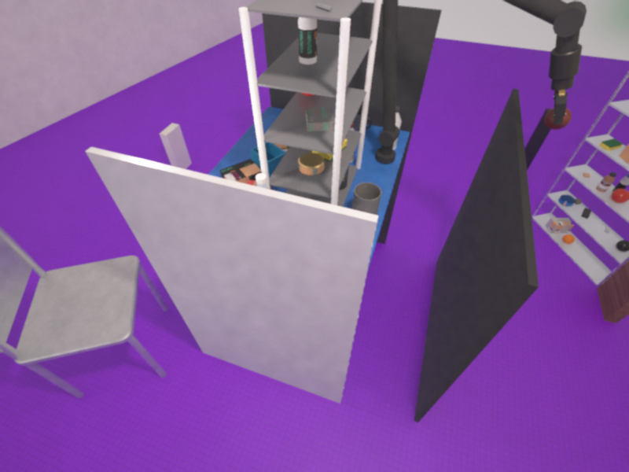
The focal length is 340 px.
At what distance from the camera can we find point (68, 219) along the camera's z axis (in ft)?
7.902

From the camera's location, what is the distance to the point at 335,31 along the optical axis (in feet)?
4.717

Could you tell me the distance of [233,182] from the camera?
2.540ft

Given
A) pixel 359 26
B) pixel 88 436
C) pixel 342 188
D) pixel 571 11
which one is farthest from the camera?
pixel 88 436

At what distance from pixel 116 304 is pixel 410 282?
60.53 inches

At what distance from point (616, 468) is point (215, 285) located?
5.976 ft

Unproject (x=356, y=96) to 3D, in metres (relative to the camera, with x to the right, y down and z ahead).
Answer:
(0.140, -0.466, 1.142)

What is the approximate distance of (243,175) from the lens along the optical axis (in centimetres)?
131.9

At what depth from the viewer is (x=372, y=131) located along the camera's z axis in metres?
1.593

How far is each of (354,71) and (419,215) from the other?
1.698 m

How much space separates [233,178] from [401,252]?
1300 millimetres

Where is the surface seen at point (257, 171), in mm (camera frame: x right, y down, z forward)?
(-223, -250, 1335)

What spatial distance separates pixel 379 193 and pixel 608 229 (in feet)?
5.878

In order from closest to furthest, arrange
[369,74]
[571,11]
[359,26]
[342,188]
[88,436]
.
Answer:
1. [571,11]
2. [369,74]
3. [342,188]
4. [359,26]
5. [88,436]

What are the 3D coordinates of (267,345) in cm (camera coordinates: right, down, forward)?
(-19.0, 44.6, 138.9)

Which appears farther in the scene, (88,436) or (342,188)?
(88,436)

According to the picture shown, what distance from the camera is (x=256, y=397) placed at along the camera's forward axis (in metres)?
1.624

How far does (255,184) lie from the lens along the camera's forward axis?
4.184 ft

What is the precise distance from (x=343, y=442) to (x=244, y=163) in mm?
1272

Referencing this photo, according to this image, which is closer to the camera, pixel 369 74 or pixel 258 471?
pixel 369 74

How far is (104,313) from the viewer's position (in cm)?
140.5

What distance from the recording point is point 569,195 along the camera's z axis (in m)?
2.205

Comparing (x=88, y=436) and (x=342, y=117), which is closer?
(x=342, y=117)
